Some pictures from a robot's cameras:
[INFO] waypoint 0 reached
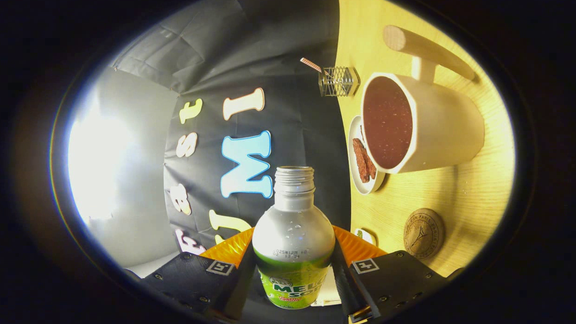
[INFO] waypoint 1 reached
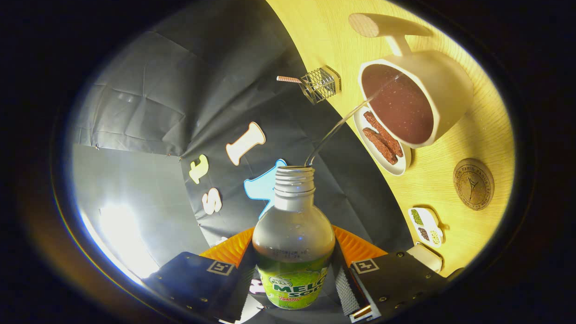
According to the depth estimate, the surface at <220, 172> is 0.891 metres from the camera.
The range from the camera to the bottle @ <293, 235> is 0.087 metres.
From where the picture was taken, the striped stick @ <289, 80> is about 0.327 metres away.
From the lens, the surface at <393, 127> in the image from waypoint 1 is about 0.096 metres away.
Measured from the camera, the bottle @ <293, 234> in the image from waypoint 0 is 0.086 metres away.
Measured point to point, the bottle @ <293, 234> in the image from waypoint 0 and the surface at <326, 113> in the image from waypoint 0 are 0.638 metres apart.
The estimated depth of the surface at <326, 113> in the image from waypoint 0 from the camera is 0.628 metres.
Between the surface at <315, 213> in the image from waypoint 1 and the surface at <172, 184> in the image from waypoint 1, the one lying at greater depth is the surface at <172, 184> in the image from waypoint 1.
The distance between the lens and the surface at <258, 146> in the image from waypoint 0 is 0.682 metres.
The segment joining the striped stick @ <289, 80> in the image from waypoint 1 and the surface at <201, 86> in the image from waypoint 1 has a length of 0.701 metres.
